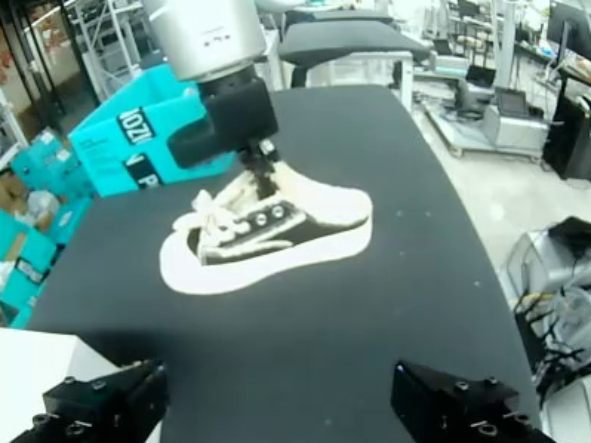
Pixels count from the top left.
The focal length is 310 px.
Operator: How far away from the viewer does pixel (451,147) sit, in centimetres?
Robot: About 179.3 cm.
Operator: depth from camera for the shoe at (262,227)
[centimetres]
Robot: About 31.7 cm.
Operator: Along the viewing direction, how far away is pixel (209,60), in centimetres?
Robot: About 24.1 cm.
